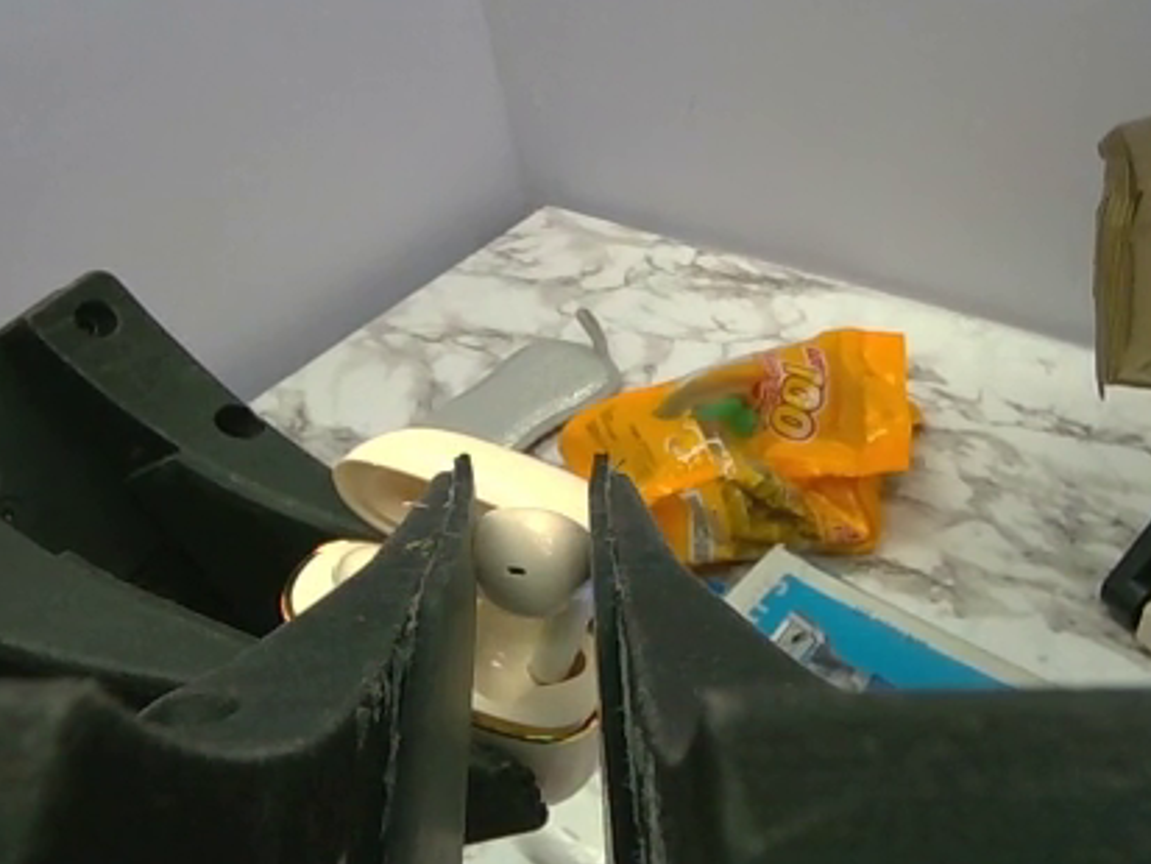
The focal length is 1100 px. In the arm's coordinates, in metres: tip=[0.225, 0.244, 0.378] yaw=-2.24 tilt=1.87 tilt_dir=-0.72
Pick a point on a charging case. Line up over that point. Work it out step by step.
Charging case: at (547, 723)
Going straight down, the gripper lands at: (547, 546)
Offset right in the picture ≈ -0.005 m
Offset up in the picture ≈ -0.009 m
Picture right, in the arm's axes = (cos(yaw), sin(yaw)) = (cos(-2.24), sin(-2.24)) = (-0.620, -0.784)
Picture up, in the arm's axes = (-sin(yaw), cos(yaw)) = (0.784, -0.620)
Move = offset right · picture right + offset up · picture up = -0.005 · (-0.620, -0.784) + (-0.009) · (0.784, -0.620) = (-0.004, 0.009) m
Goal = tip + move = (0.225, 0.244) + (-0.004, 0.009) = (0.221, 0.253) m
Length of the move = √((-0.004)² + 0.009²) = 0.010 m
Lined up to begin with (within 0.02 m)? 0.010 < 0.02, so yes
